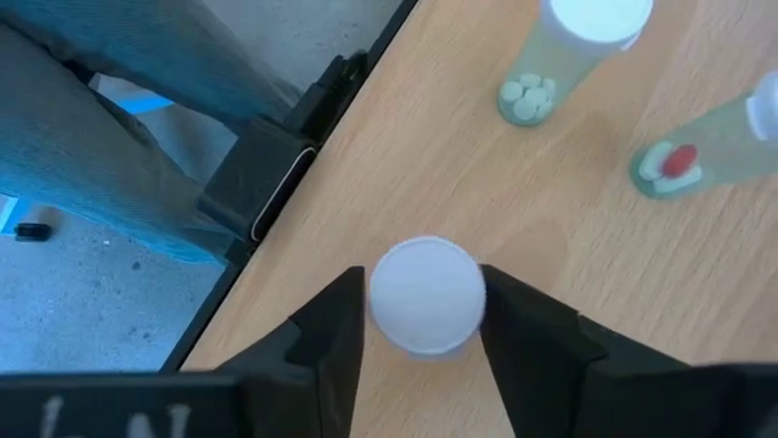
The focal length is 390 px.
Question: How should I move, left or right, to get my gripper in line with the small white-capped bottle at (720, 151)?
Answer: Right!

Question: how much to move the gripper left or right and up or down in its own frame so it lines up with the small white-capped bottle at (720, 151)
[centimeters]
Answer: Move the gripper 9 cm right and 3 cm up.

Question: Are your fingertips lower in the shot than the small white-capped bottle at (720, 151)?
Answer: Yes.

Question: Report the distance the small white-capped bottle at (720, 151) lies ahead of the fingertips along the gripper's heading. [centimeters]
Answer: 2 cm or so.

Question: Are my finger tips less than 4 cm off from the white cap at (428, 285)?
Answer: Yes.

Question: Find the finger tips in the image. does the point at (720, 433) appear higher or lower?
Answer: The point at (720, 433) is lower in the image.

